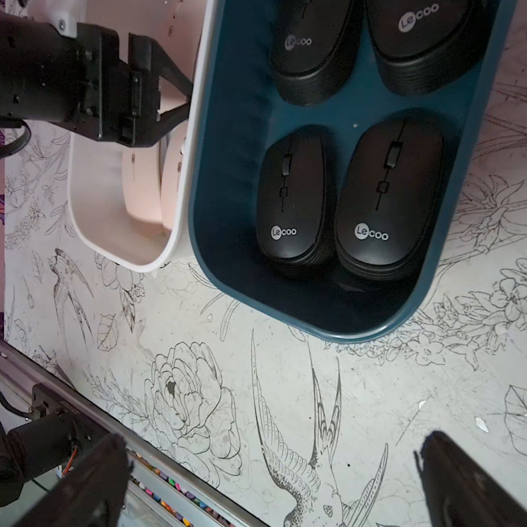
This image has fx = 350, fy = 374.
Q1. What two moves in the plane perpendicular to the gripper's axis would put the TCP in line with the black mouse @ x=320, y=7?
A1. Right 2.9 cm, then up 12.3 cm.

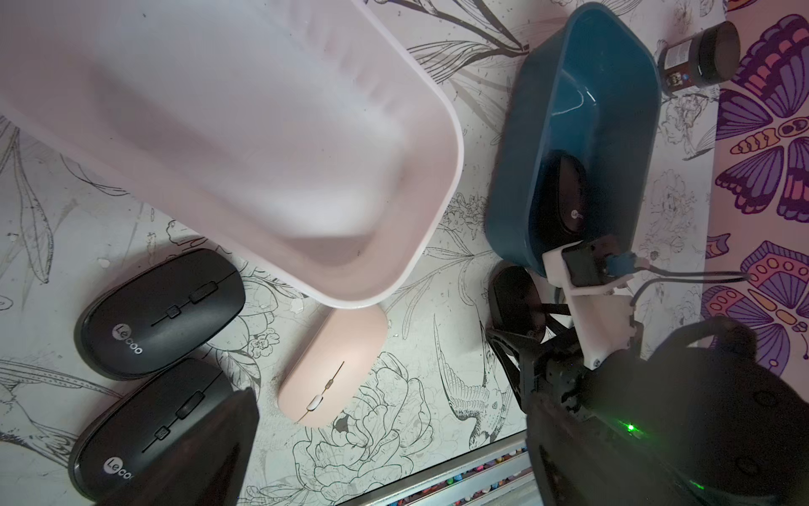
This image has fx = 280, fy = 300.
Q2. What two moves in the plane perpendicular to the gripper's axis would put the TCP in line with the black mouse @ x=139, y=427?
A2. Left 16.4 cm, then down 9.3 cm.

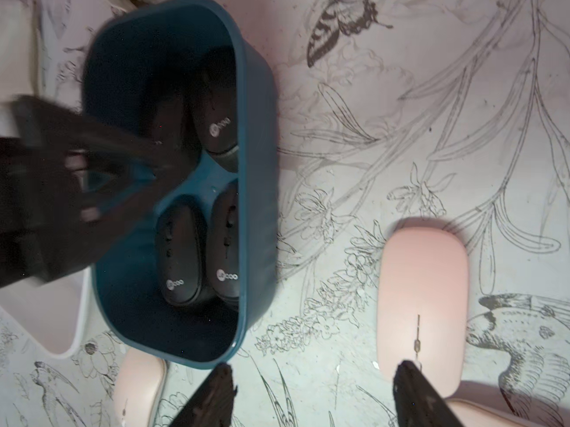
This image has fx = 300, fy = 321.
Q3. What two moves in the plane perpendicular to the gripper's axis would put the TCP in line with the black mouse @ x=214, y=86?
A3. Left 8.2 cm, then up 6.6 cm.

